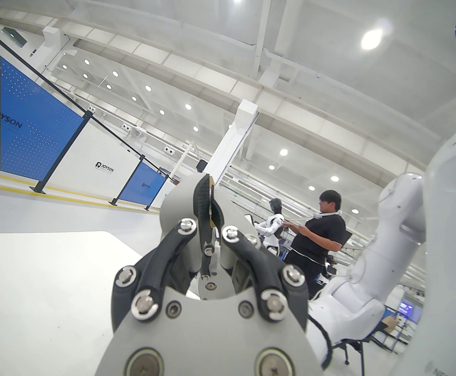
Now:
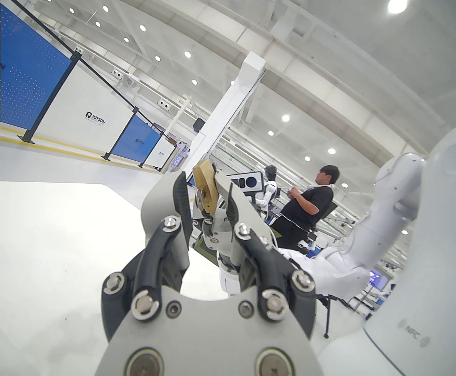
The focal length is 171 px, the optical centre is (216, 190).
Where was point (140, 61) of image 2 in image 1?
[146, 115]
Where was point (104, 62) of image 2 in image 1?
[114, 118]
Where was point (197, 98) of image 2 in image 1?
[198, 143]
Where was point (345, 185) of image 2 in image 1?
[355, 211]
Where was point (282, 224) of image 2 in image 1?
[295, 259]
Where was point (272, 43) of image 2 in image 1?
[262, 90]
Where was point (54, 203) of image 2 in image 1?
[54, 254]
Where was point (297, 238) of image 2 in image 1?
[314, 273]
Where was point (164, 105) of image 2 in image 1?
[169, 151]
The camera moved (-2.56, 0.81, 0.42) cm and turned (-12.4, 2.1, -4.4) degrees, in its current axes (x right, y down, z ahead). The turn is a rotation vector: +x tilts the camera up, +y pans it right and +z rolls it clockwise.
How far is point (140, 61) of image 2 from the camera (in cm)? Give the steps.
Same point in image 1: (146, 115)
Lens distortion: too large to triangulate
Estimated depth ≈ 662.8 cm
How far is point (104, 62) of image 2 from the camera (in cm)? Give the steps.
Same point in image 1: (114, 118)
Lens distortion: too large to triangulate
Estimated depth ≈ 606.2 cm
